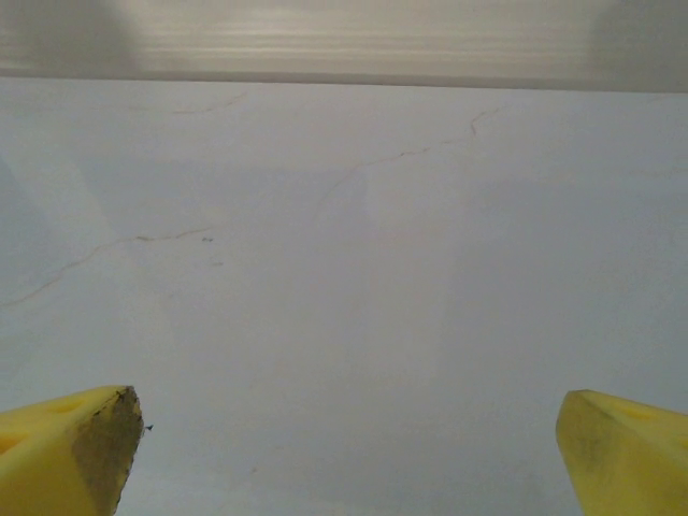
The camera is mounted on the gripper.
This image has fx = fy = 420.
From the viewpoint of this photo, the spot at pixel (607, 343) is 192 mm away.
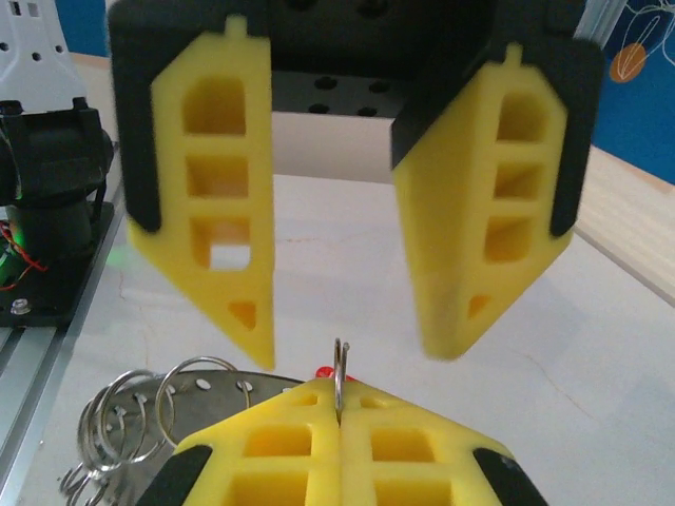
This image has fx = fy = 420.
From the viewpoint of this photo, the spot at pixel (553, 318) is 475 mm away.
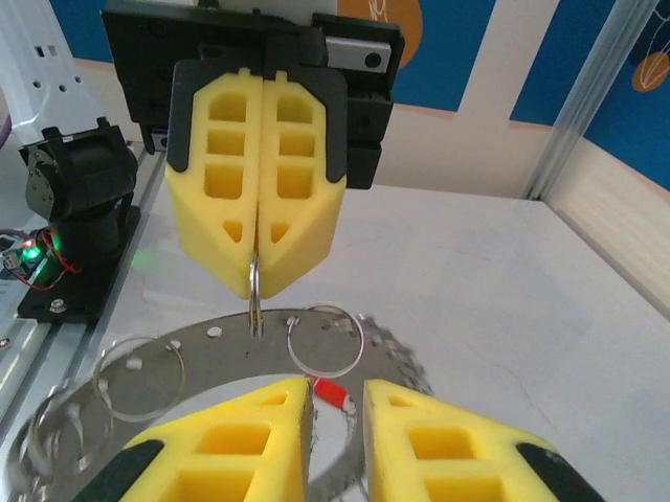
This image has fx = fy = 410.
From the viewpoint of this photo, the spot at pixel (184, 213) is 111 mm away.
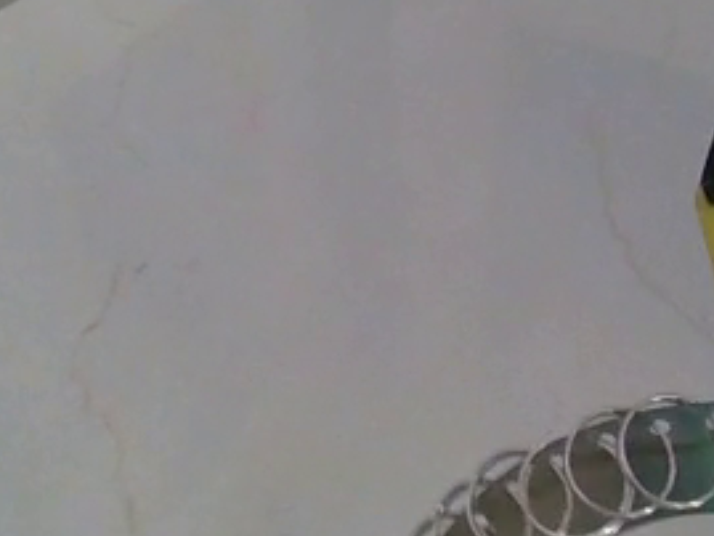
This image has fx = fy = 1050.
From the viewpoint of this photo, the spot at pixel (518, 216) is 525 mm away.
